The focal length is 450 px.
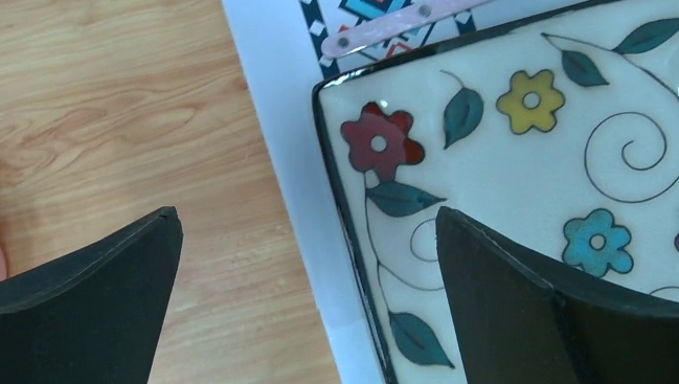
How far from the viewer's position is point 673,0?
8.99 inches

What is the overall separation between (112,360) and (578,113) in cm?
23.4

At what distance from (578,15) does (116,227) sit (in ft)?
0.88

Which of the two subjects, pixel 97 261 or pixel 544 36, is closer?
pixel 97 261

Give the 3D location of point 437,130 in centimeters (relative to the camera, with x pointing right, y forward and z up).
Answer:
(5.0, 23.4, 3.2)

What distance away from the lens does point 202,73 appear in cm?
24.5

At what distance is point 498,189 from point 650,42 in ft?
0.35

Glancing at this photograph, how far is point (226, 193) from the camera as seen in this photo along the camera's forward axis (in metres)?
0.25

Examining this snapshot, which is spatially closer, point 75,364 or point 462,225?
point 75,364

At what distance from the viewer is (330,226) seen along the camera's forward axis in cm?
24.4

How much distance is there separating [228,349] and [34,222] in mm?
133

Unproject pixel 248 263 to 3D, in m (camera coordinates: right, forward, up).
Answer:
(-0.051, 0.247, -0.039)

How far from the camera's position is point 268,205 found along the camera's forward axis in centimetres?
24.7

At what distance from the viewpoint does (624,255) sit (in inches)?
9.38

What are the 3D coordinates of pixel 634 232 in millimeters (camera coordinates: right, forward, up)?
(149, 238, -20)

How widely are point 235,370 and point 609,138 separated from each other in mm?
232

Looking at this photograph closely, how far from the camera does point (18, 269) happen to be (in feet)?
0.80

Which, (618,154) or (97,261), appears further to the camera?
(618,154)

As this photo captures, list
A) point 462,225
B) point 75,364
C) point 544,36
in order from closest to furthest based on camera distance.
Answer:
point 75,364 → point 462,225 → point 544,36

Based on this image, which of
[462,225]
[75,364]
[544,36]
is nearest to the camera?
[75,364]

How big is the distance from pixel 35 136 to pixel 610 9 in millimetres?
316

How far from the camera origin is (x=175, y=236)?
0.480ft

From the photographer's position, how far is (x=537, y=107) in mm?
235
